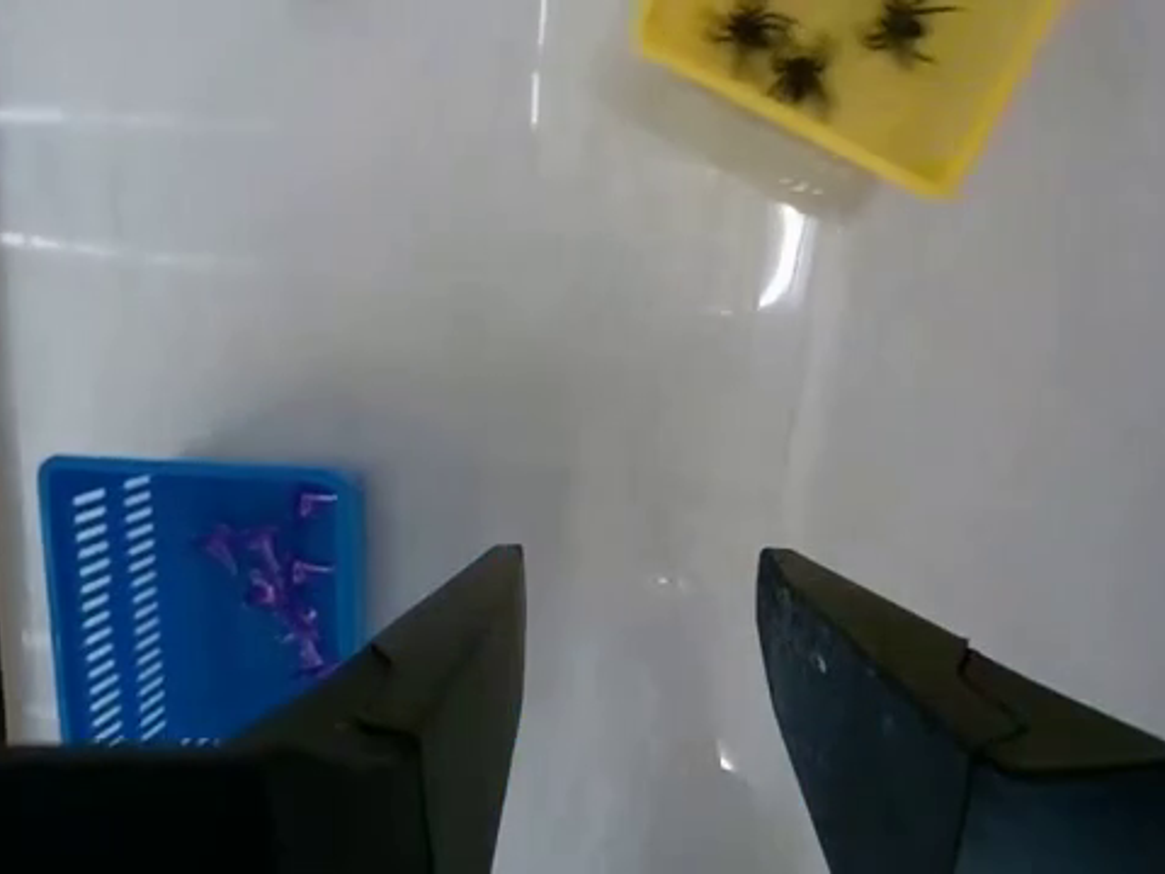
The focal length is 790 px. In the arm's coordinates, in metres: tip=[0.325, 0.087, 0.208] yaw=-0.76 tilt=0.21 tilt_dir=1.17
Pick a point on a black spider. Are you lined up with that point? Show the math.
Black spider: pixel (896, 35)
Where the gripper would land: (640, 414)
Error right in the picture ≈ 0.092 m
Error up in the picture ≈ 0.140 m
Picture right, in the arm's axes = (cos(yaw), sin(yaw)) = (cos(-0.76), sin(-0.76)) = (0.725, -0.689)
Picture up, in the arm's axes = (-sin(yaw), cos(yaw)) = (0.689, 0.725)
Move = error right · picture right + error up · picture up = 0.092 · (0.725, -0.689) + 0.140 · (0.689, 0.725) = (0.163, 0.038) m
Target = tip + move = (0.325, 0.087) + (0.163, 0.038) = (0.488, 0.125) m
Distance to move = √(0.163² + 0.038²) = 0.167 m
Lined up (within 0.02 m)? 0.167 ≥ 0.02, so no
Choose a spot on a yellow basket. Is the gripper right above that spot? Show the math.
Yellow basket: pixel (908, 117)
Where the gripper would land: (640, 414)
Error right in the picture ≈ 0.098 m
Error up in the picture ≈ 0.111 m
Picture right, in the arm's axes = (cos(yaw), sin(yaw)) = (cos(-0.76), sin(-0.76)) = (0.725, -0.689)
Picture up, in the arm's axes = (-sin(yaw), cos(yaw)) = (0.689, 0.725)
Move = error right · picture right + error up · picture up = 0.098 · (0.725, -0.689) + 0.111 · (0.689, 0.725) = (0.148, 0.013) m
Target = tip + move = (0.325, 0.087) + (0.148, 0.013) = (0.473, 0.100) m
Distance to move = √(0.148² + 0.013²) = 0.149 m
Lined up (within 0.02 m)? 0.149 ≥ 0.02, so no
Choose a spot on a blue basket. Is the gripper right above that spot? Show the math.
Blue basket: pixel (180, 659)
Where the gripper would land: (640, 414)
Error right in the picture ≈ -0.201 m
Error up in the picture ≈ -0.107 m
Picture right, in the arm's axes = (cos(yaw), sin(yaw)) = (cos(-0.76), sin(-0.76)) = (0.725, -0.689)
Picture up, in the arm's axes = (-sin(yaw), cos(yaw)) = (0.689, 0.725)
Move = error right · picture right + error up · picture up = -0.201 · (0.725, -0.689) + (-0.107) · (0.689, 0.725) = (-0.219, 0.061) m
Target = tip + move = (0.325, 0.087) + (-0.219, 0.061) = (0.106, 0.148) m
Distance to move = √((-0.219)² + 0.061²) = 0.227 m
Lined up (within 0.02 m)? 0.227 ≥ 0.02, so no
